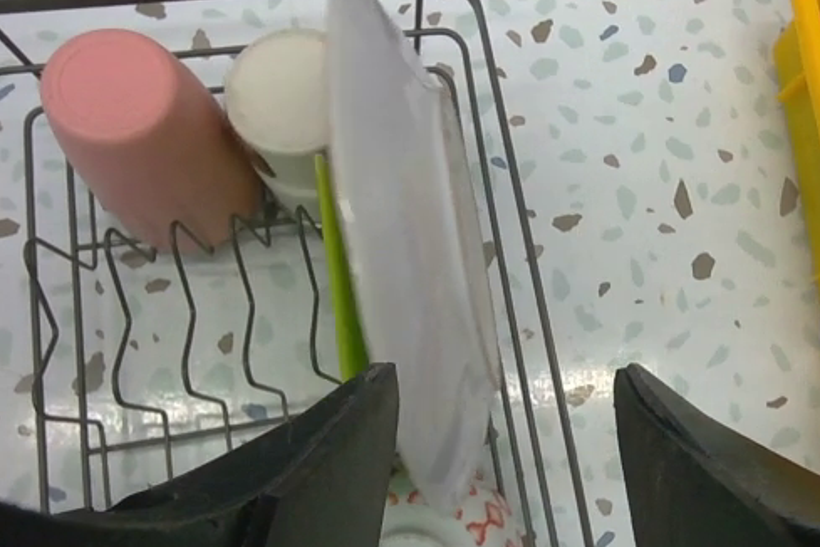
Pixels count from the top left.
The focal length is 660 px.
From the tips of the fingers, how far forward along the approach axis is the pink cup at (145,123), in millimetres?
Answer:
142 mm
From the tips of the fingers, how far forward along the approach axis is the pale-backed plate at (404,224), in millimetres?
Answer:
77 mm
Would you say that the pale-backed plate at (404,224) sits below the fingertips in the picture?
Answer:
No
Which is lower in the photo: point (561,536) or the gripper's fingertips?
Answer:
Point (561,536)
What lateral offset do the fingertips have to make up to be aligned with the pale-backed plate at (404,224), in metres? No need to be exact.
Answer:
Left 0.03 m
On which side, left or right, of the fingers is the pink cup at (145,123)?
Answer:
Left
